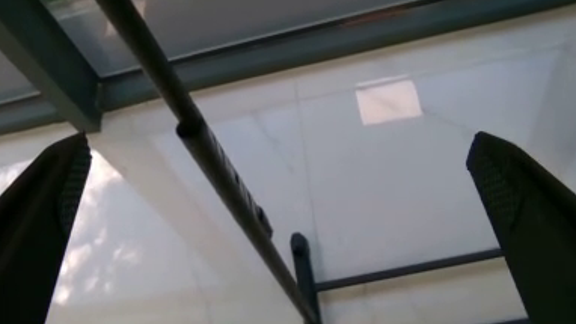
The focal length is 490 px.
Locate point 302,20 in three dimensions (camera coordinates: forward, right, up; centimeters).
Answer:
(135.6, 3.6, 38.8)

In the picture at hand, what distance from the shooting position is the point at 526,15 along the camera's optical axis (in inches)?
52.10

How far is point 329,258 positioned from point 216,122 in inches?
19.04

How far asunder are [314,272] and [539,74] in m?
0.719

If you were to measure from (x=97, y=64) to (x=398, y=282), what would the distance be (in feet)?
3.275

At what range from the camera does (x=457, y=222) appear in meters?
1.102

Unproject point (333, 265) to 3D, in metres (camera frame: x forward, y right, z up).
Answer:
(1.099, 0.098, -0.228)

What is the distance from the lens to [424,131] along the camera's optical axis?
121.7 centimetres

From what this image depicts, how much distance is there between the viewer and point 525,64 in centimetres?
125.9

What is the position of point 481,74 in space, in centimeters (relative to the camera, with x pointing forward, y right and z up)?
(126.5, 47.2, 21.6)

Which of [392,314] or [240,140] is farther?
[240,140]

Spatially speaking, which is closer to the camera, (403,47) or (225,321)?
(225,321)

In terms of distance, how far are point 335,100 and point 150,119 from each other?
524 millimetres

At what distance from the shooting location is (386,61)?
133.0 centimetres

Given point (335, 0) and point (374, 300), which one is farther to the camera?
point (335, 0)

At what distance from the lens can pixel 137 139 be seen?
4.450 feet

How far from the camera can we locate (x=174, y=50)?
1.378 m

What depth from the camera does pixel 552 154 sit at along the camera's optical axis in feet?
3.732

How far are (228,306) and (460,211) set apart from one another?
54.9cm

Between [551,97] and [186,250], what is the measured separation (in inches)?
36.57

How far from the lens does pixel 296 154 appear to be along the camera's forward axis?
124.8 cm
